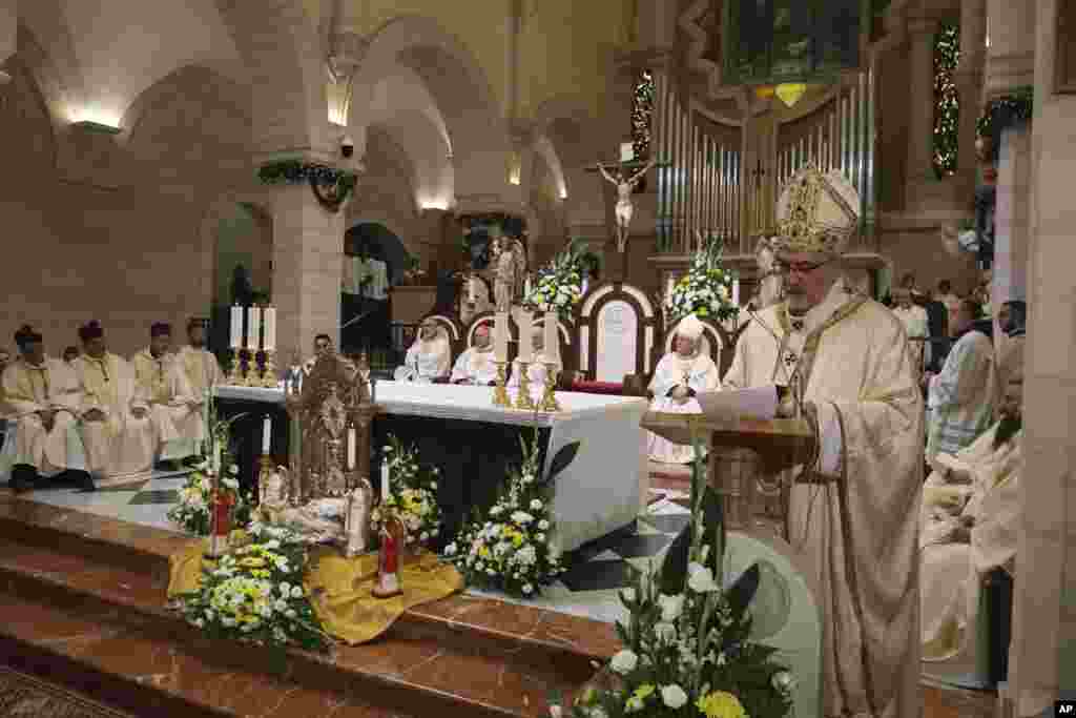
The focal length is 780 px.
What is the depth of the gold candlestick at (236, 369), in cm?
602.3
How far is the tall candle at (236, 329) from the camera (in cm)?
607.8
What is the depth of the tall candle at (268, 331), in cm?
596.5
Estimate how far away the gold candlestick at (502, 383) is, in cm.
482.8
